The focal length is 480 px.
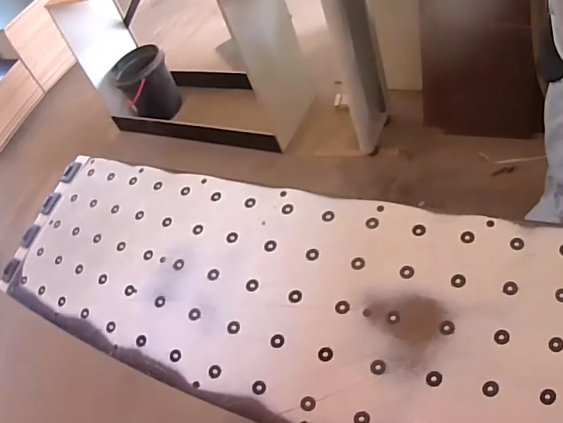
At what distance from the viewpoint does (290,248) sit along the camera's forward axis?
0.779 metres

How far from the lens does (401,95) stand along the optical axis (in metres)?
2.085

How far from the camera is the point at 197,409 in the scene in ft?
5.643

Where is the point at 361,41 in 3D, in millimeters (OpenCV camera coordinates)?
(307, -676, 1792)

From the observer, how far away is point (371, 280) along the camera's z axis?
0.697m

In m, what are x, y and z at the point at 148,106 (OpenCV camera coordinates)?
(-0.761, -0.567, 2.576)

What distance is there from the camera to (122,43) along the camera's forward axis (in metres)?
2.640

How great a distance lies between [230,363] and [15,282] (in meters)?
0.594

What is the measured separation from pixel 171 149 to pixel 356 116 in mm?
1105

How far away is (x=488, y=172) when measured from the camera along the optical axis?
191.3cm

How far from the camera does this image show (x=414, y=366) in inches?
23.66

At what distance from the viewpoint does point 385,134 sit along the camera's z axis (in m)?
2.132

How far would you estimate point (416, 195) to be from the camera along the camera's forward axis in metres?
1.934

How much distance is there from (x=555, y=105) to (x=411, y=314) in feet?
2.328

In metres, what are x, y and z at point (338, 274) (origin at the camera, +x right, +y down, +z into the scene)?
(0.086, 0.097, 0.723)
